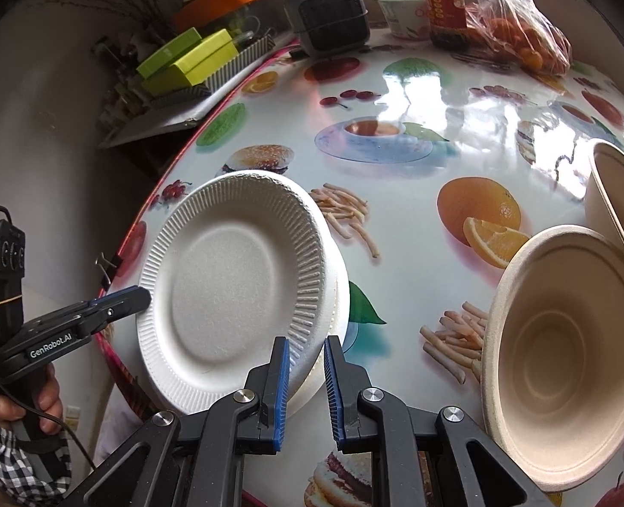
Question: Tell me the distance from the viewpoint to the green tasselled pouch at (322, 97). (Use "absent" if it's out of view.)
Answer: absent

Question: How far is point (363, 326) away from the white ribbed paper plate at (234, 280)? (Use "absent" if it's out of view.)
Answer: It comes to 0.09 meters.

